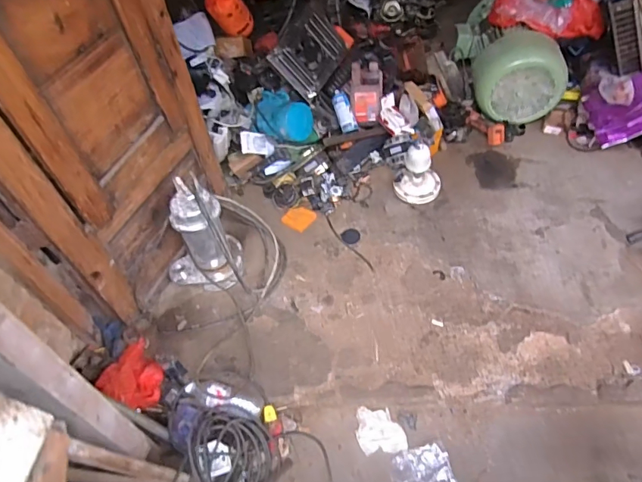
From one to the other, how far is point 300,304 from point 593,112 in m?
1.352

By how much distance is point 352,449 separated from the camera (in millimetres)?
1243

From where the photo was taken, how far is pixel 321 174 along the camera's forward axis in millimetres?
1718

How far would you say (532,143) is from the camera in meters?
1.820

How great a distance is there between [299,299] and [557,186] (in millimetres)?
1075

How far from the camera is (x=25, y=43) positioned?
2.811 ft

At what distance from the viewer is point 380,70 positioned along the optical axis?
166.0 cm

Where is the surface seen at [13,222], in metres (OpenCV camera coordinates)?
(-0.736, -0.046, 1.058)

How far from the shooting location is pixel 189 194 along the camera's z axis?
4.051 feet

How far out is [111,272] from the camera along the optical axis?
1.268 meters

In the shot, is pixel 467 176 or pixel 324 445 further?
pixel 467 176

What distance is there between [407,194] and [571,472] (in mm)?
966

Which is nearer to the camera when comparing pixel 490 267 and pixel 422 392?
pixel 422 392

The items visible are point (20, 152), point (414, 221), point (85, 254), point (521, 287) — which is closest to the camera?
point (20, 152)

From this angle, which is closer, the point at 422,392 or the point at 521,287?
the point at 422,392

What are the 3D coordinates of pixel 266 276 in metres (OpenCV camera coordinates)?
(-0.189, 0.123, 1.547)

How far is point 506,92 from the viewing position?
5.877 feet

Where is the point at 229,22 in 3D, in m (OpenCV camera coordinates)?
(-0.359, -0.860, 1.700)

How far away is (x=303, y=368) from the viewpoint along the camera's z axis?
1.345 metres

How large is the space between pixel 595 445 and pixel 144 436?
1163 millimetres

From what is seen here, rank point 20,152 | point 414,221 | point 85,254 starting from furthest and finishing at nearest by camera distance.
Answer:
1. point 414,221
2. point 85,254
3. point 20,152

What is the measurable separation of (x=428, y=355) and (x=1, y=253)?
1.168 m

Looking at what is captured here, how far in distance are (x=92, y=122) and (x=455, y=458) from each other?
128.6cm
